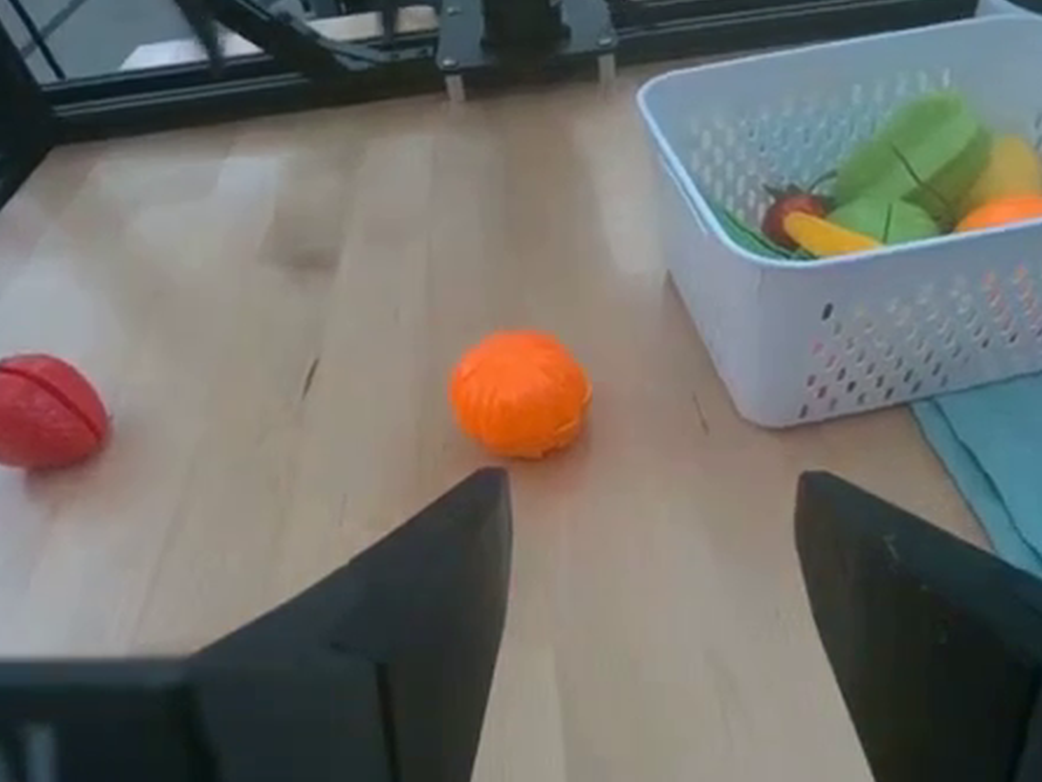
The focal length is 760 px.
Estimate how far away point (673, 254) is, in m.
0.341
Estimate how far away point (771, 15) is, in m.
0.554
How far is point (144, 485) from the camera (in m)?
0.303
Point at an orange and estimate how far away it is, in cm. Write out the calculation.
Pixel: (523, 392)
Edge pixels: (450, 394), (588, 394)
Span in the image = 588 - 450 = 138 px
Real span ≈ 5.2 cm
Distance = focal length · real span / span in the image = 760 · 5.2 / 138 = 28.6 cm
